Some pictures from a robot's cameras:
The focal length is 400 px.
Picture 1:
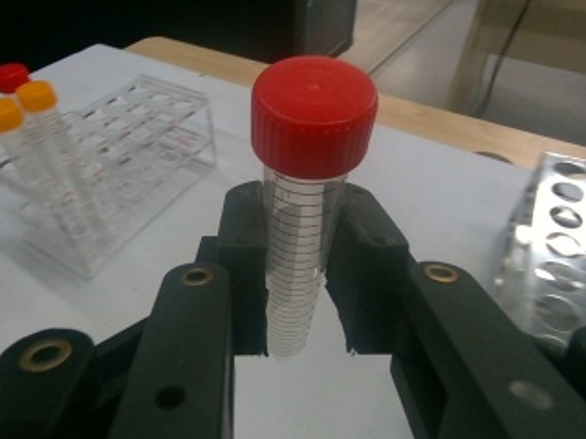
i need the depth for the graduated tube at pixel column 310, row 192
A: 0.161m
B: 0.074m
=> B
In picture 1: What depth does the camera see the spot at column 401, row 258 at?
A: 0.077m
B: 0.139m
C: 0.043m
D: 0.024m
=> A
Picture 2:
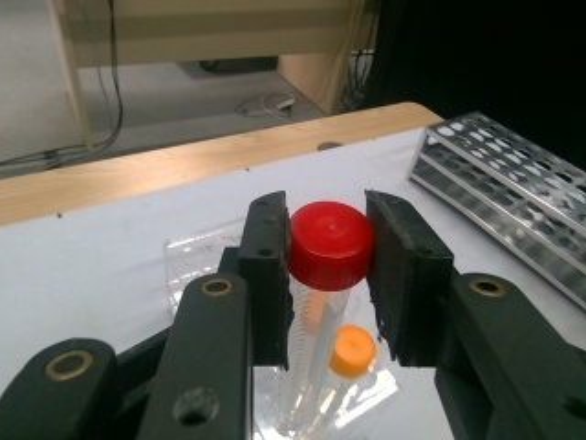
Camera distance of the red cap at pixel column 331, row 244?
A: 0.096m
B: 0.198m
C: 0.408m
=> A
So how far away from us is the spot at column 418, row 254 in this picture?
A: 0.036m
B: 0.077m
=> B
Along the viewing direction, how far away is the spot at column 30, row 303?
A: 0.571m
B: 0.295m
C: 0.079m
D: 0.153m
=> B
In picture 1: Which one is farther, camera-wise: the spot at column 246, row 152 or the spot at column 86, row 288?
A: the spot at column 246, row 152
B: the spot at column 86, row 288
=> A
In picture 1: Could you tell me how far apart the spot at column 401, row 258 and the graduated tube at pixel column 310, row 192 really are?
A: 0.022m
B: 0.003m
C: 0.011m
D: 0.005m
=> A
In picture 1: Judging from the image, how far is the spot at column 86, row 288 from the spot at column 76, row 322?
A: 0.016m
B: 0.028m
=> B
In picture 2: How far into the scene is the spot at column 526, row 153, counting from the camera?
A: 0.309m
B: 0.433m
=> B
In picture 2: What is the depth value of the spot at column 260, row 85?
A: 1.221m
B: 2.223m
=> B
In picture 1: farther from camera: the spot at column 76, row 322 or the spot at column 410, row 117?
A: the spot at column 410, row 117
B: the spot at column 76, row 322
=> A
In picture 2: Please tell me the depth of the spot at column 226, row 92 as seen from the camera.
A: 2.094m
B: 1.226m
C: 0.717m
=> A
